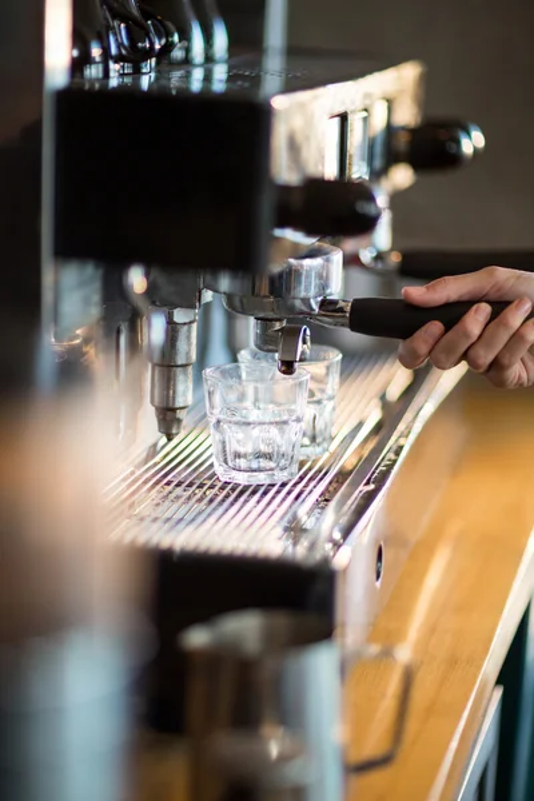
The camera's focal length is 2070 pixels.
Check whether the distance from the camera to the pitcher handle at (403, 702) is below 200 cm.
yes

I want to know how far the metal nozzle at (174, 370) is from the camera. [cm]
140.1 cm

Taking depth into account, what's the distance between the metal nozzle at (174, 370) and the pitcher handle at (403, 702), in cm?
29.3 cm

